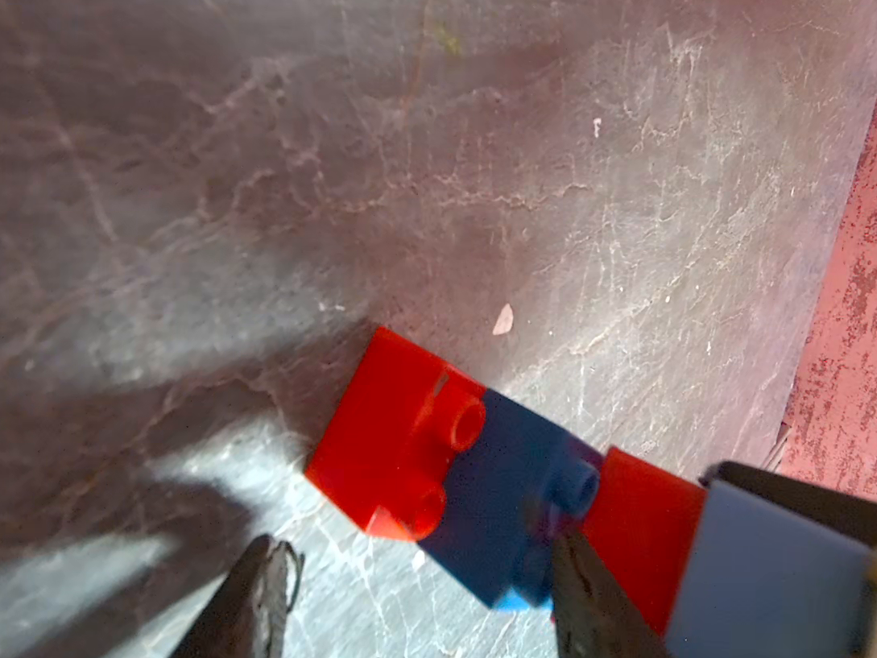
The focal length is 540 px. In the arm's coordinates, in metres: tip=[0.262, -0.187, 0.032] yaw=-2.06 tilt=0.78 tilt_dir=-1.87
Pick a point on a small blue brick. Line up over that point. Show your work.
Small blue brick: at (520, 486)
Where the gripper would land: (398, 546)
Offset right in the image: about 0.019 m
Offset up in the image: about 0.010 m
Image right, in the arm's axes = (cos(yaw), sin(yaw)) = (cos(-2.06), sin(-2.06)) = (-0.470, -0.883)
Image up, in the arm's axes = (-sin(yaw), cos(yaw)) = (0.883, -0.470)
Move = offset right * image right + offset up * image up = 0.019 * (-0.470, -0.883) + 0.010 * (0.883, -0.470) = (0.000, -0.021) m
Goal = tip + move = (0.262, -0.187) + (0.000, -0.021) = (0.262, -0.208) m
Length of the move = sqrt(0.000^2 + (-0.021)^2) = 0.021 m
Lined up already (within 0.02 m)? 0.021 >= 0.02, so no
